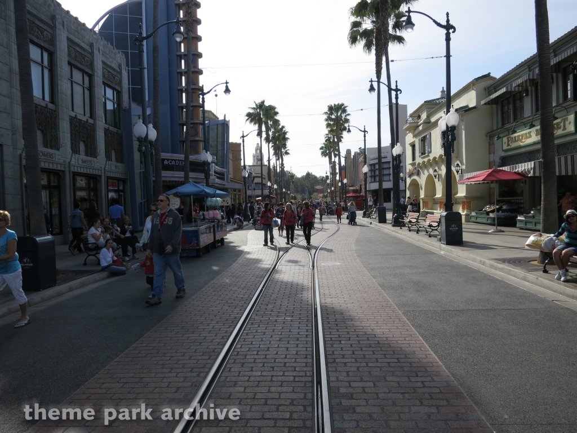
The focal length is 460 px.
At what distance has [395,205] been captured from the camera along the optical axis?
28516mm

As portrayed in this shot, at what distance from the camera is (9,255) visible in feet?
21.5

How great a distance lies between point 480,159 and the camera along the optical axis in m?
25.5

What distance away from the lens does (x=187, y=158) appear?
22.9 metres

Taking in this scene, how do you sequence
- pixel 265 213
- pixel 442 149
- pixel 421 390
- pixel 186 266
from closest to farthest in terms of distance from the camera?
pixel 421 390
pixel 186 266
pixel 265 213
pixel 442 149

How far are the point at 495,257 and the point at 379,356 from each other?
819 cm

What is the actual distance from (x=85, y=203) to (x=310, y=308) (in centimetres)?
1734

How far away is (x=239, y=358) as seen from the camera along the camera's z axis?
5152 millimetres

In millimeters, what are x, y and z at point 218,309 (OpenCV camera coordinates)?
(-1132, 1496, 7484)

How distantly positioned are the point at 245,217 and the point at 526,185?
24340 millimetres

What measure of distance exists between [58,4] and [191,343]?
19483 millimetres

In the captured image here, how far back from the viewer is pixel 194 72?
43500 millimetres

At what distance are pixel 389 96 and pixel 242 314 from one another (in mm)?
25371

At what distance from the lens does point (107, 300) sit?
858 centimetres

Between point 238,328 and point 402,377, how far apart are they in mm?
2530

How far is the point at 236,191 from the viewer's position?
233 ft

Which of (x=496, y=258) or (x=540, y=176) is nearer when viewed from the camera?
(x=496, y=258)

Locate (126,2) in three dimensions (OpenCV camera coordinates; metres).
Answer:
(-13.82, -18.24, 39.56)

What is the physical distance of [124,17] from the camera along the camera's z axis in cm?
4041

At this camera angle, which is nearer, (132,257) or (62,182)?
(132,257)

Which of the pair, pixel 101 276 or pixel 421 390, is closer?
pixel 421 390

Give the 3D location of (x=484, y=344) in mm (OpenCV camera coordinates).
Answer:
(2302, 1496, 5438)

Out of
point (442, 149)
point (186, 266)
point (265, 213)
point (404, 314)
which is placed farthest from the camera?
point (442, 149)
